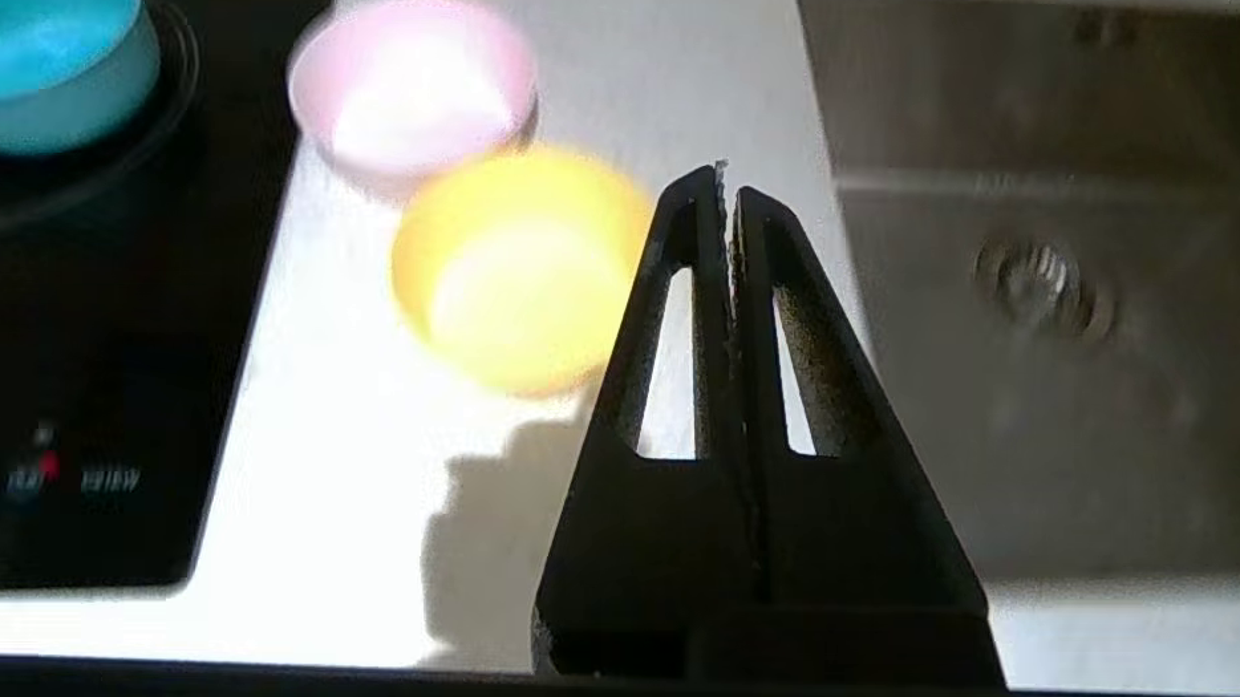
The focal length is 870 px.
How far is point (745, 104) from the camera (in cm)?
50.7
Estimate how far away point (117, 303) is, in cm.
39.0
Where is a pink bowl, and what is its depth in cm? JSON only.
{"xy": [412, 65], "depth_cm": 49.1}
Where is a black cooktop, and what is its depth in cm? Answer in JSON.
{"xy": [16, 328], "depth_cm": 37.8}
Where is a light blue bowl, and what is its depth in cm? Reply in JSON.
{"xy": [16, 45], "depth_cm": 45.3}
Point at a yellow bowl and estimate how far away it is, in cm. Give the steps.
Position in the image: (518, 244)
Endpoints: (477, 380), (548, 148)
Size in the image = sqrt((548 - 477)^2 + (380 - 148)^2) = 243 px
Real size: about 11.5 cm
Depth = focal length * real size / size in the image = 870 * 11.5 / 243 = 41.2 cm
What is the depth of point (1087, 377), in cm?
68.5
